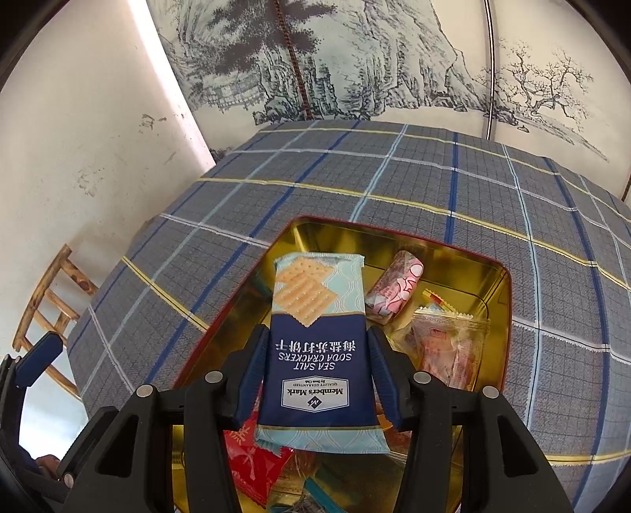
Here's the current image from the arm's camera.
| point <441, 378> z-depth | 0.119 m. |
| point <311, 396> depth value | 0.099 m. |
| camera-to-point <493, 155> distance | 0.307 m. |
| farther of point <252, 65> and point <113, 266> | Point <113, 266>. |
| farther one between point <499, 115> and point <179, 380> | Point <499, 115>. |
